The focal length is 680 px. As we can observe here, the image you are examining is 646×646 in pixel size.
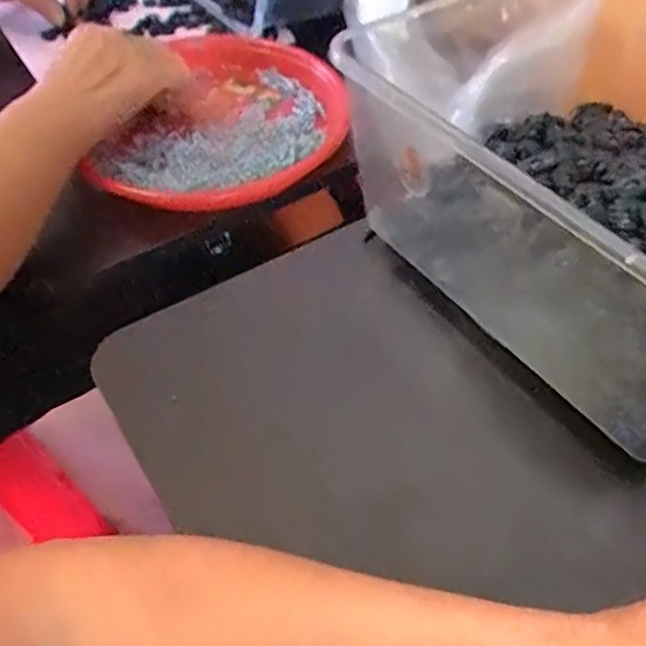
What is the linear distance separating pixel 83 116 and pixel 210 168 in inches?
4.82

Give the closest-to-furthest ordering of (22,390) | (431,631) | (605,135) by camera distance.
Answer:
(431,631) < (605,135) < (22,390)

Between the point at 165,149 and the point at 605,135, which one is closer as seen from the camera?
the point at 605,135

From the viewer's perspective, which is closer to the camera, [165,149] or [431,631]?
[431,631]

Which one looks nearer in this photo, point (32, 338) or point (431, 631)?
point (431, 631)

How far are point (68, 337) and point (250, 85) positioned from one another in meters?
0.30

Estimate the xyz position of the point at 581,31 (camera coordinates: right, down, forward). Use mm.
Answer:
(213, -240, 556)

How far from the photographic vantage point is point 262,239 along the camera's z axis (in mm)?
582

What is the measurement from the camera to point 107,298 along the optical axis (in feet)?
1.85

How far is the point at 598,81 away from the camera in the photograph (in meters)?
0.56

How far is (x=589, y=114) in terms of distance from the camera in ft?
1.88

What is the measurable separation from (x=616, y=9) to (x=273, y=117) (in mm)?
294

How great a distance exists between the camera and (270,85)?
2.149 feet

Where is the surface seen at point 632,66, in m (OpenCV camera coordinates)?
(0.247, -0.205, 0.540)

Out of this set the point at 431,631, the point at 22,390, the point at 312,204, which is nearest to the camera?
the point at 431,631

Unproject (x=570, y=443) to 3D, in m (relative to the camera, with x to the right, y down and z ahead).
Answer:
(0.147, 0.072, 0.400)

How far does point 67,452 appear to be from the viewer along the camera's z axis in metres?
1.26

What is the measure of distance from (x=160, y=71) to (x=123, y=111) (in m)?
0.06

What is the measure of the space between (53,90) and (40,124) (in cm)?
4.1

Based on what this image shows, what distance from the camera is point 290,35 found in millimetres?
740

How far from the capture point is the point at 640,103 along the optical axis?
55.7 cm

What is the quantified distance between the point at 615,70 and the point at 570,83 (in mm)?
36

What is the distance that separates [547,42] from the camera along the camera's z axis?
0.56m
